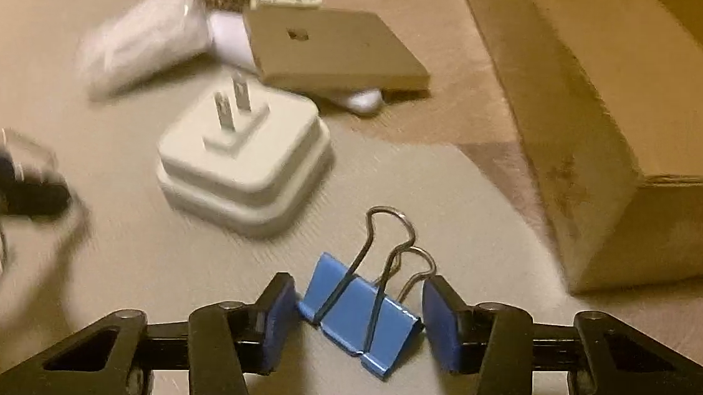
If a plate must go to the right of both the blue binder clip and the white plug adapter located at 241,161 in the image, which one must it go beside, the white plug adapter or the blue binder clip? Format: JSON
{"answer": "the blue binder clip"}
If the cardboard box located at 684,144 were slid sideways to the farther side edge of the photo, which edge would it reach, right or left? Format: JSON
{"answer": "left"}
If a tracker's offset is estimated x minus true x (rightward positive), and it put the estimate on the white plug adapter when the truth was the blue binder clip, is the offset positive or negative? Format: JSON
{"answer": "negative"}
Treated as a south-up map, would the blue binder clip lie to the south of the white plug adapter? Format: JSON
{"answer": "no"}
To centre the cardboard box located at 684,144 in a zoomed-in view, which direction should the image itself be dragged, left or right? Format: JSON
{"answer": "left"}
